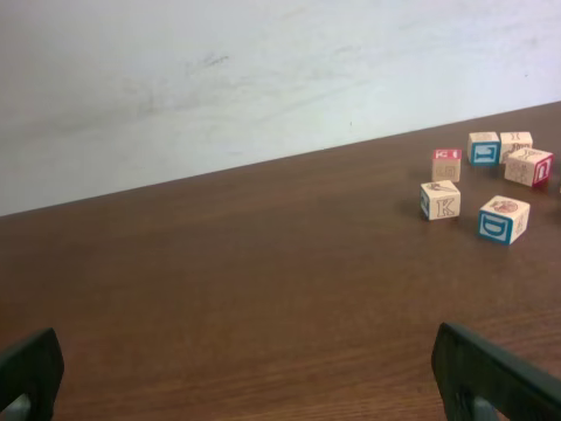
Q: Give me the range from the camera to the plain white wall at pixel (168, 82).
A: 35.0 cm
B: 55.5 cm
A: B
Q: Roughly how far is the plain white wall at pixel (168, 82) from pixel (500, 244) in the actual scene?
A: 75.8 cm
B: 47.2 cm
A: B
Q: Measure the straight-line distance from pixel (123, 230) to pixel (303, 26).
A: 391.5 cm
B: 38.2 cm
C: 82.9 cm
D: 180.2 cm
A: B
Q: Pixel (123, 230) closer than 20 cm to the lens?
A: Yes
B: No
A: B
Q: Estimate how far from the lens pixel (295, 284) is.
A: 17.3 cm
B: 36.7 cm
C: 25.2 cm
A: B
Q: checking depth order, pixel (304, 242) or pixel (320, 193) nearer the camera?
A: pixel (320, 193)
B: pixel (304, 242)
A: B
